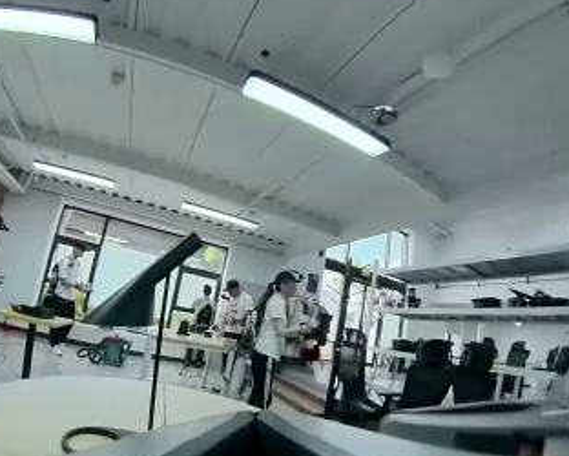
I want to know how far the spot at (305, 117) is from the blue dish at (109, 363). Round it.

Not in this picture.

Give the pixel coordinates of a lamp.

(141, 287)

